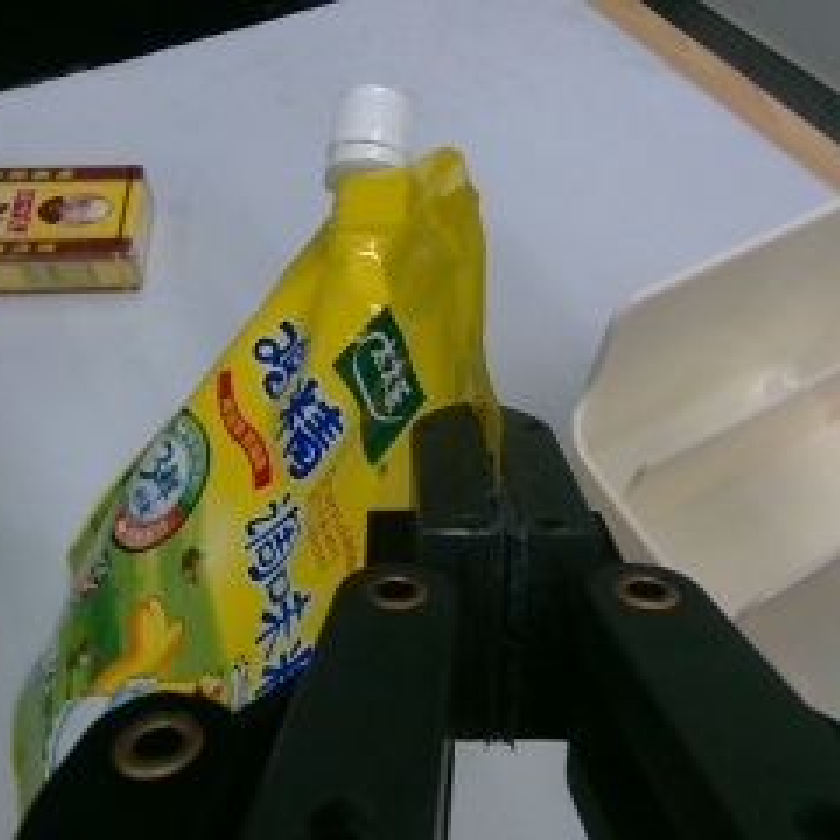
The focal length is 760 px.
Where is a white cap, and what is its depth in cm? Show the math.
Pixel: (376, 117)
Endpoints: (334, 136), (411, 136)
Span in pixels = 411 - 334 = 77 px
Physical span ≈ 1.8 cm
Distance = focal length * physical span / span in pixels = 760 * 1.8 / 77 = 17.8 cm
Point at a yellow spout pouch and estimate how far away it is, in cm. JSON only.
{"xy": [215, 551], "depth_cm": 18.3}
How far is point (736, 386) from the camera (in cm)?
31.2
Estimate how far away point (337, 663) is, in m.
0.06
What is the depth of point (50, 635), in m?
0.24
